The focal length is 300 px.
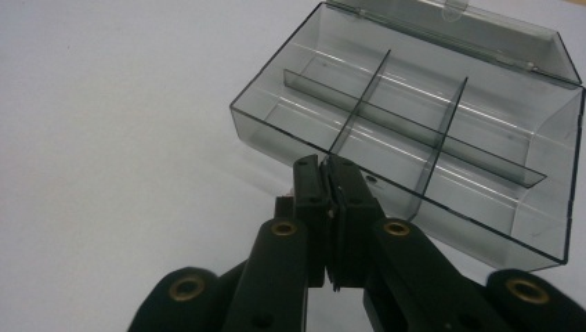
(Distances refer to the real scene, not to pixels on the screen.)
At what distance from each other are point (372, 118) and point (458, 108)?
72 mm

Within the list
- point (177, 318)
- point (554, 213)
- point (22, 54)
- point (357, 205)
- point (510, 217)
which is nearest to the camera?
point (177, 318)

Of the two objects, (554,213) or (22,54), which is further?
(22,54)

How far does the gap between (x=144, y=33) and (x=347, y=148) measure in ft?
0.71

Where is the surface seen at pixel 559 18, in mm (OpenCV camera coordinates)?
(257, -142, 288)

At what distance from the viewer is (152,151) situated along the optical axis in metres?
0.21

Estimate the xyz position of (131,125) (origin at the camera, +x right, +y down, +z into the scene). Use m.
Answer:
(-0.121, -0.030, 0.225)

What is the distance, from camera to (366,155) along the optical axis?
0.21 metres

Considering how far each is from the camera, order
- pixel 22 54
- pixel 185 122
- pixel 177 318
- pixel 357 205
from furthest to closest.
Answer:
1. pixel 22 54
2. pixel 185 122
3. pixel 357 205
4. pixel 177 318

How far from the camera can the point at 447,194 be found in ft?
0.64

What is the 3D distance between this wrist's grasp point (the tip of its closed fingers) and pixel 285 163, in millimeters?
96

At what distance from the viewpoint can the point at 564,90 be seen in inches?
7.56

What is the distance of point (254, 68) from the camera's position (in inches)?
10.00

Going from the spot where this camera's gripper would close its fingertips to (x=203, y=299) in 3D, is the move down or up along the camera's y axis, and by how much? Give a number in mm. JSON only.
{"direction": "down", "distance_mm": 18}

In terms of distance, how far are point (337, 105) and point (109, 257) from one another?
0.18 metres

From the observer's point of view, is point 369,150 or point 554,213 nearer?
point 554,213

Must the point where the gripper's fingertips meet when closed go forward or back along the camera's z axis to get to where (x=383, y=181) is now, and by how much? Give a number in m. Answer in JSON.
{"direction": "forward", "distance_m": 0.040}

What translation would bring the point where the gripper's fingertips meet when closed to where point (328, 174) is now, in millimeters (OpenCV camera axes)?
(3, -3, -12)

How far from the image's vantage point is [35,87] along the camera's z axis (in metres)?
0.24

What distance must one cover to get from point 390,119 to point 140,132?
18.0cm

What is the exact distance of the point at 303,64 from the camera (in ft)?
0.80

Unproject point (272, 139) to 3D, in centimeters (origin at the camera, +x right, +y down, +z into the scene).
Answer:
(-1.2, -1.6, 18.0)

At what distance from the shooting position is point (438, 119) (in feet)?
0.73

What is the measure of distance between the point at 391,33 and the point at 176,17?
0.20m

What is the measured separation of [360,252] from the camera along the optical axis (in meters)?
0.08

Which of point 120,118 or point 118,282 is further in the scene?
point 120,118

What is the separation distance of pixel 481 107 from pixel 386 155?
0.281 ft
